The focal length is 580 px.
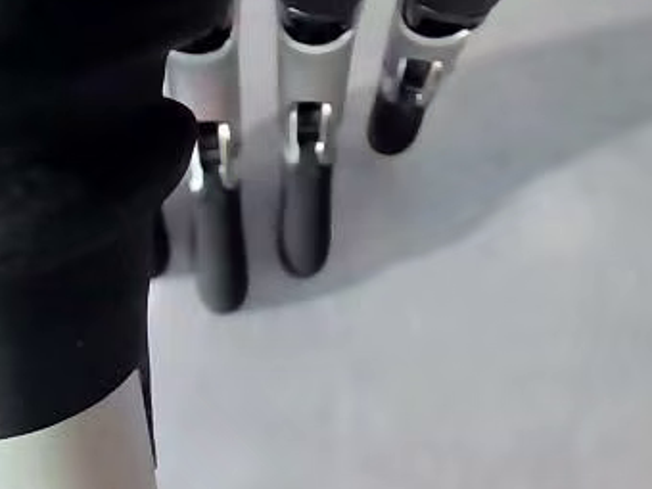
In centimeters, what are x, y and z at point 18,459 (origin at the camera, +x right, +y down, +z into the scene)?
(-3.6, 2.5, 6.5)

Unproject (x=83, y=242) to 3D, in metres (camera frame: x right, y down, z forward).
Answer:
(-0.023, 0.000, 0.055)

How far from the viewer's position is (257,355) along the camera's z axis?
16.3cm

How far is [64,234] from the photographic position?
5.3 cm

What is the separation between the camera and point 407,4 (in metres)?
0.14

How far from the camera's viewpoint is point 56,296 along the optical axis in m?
0.06

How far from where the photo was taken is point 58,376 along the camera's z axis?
0.204 feet

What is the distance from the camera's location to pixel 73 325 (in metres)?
0.06

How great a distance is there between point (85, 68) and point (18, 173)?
0.43 inches

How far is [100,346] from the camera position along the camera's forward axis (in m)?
0.06

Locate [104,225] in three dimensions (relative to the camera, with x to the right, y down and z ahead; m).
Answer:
(-0.022, -0.002, 0.056)

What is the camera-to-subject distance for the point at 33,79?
46 millimetres

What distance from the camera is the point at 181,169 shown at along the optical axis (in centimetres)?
6.4

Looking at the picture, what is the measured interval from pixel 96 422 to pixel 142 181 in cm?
3.2
